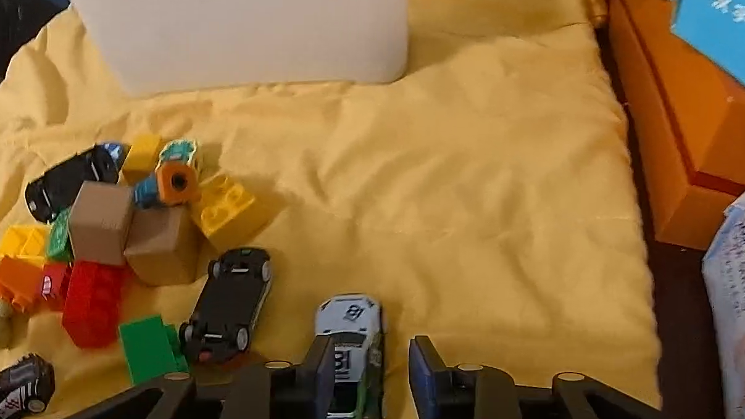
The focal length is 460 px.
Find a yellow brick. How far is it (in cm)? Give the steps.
Location: (228, 212)
Endpoints: (204, 234), (246, 190)
Apparent span = √((246 - 204)² + (234 - 190)²) = 61 px
True span ≈ 3.0 cm
Depth = focal length · true span / apparent span = 460 · 3.0 / 61 = 22.6 cm
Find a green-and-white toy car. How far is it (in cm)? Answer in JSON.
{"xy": [351, 318], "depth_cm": 18.5}
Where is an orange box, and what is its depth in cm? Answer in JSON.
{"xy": [708, 137], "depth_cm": 17.5}
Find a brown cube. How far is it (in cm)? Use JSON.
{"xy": [100, 212], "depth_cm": 19.3}
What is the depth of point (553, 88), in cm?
29.0
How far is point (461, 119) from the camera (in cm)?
27.5
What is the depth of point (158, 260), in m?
0.206
